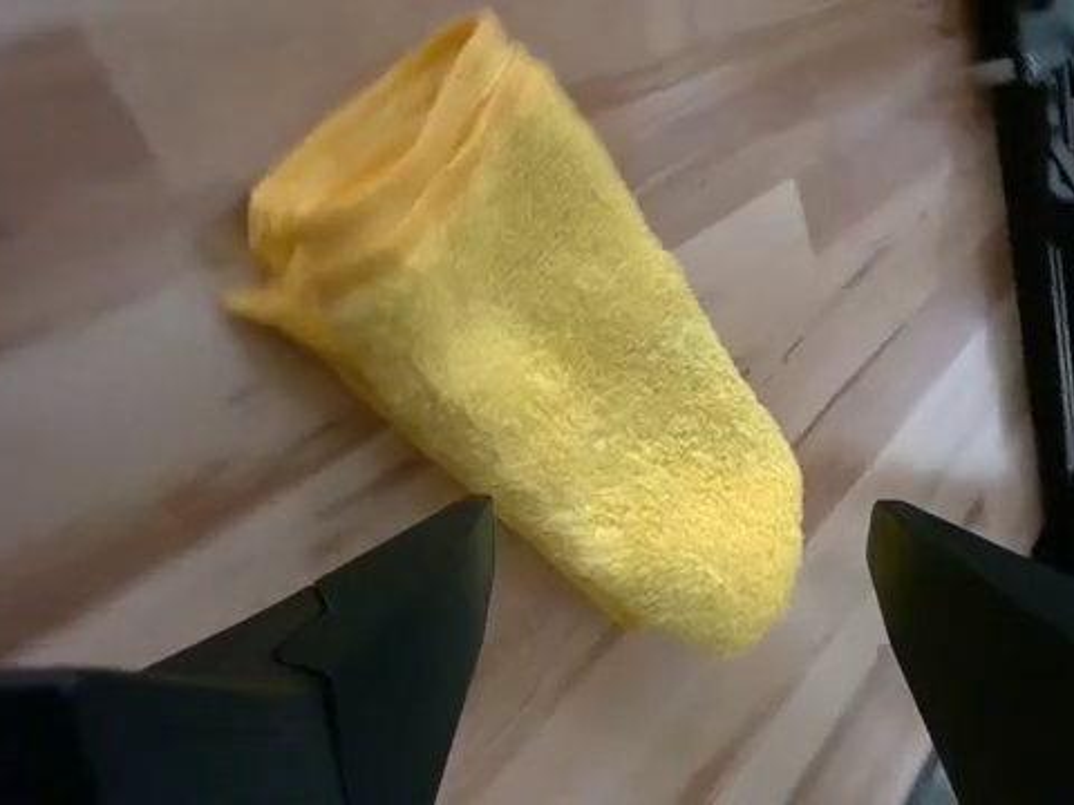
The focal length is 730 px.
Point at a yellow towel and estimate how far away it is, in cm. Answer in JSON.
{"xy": [479, 282], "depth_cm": 15.7}
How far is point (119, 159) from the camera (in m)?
0.127
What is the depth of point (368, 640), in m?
0.063
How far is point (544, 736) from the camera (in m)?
0.204
